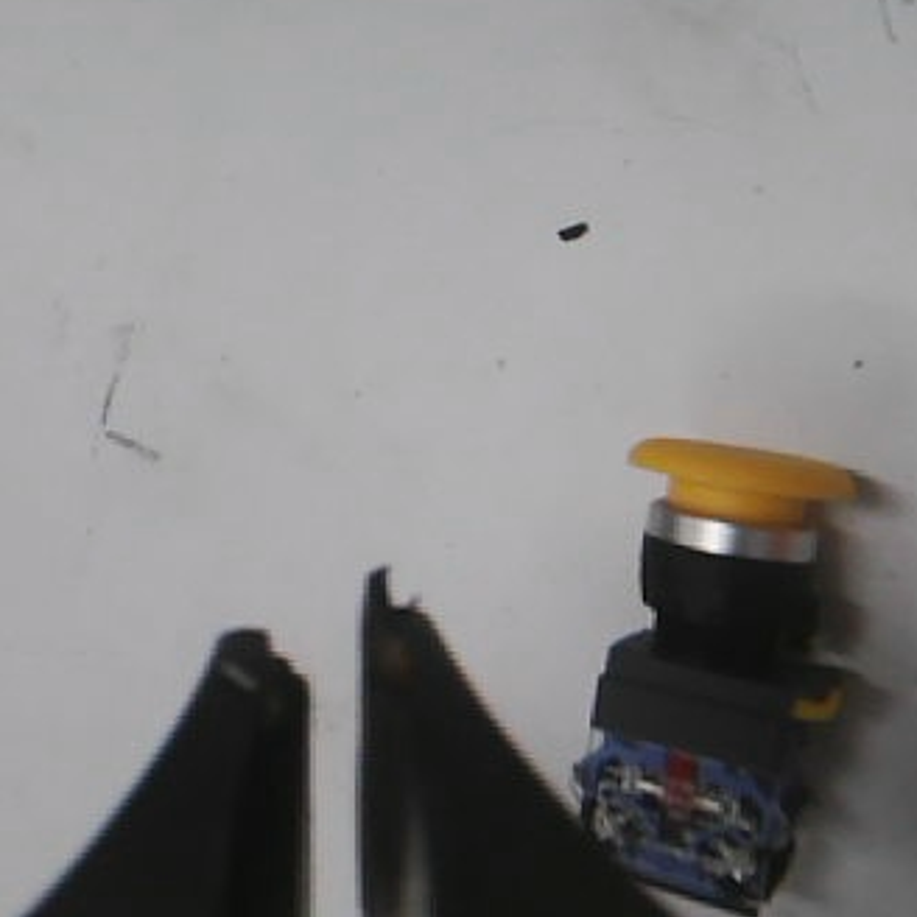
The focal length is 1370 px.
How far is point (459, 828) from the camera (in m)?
0.081
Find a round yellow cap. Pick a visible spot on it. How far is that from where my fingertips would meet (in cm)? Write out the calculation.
Where the fingertips would meet: pixel (337, 728), depth ≈ 11.7 cm
Round yellow cap: pixel (731, 482), depth ≈ 23.5 cm
Forward = object depth - fingertip depth = 23.5 - 11.7 = 11.8 cm
Right of the fingertips ≈ 7.0 cm
Down from the fingertips ≈ -1.0 cm
Distance = sqrt(forward^2 + right^2 + down^2) = sqrt(11.8^2 + 7.0^2 + (-1.0)^2) = 13.8 cm
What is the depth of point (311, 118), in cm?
31.5
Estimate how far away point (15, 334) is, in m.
0.347
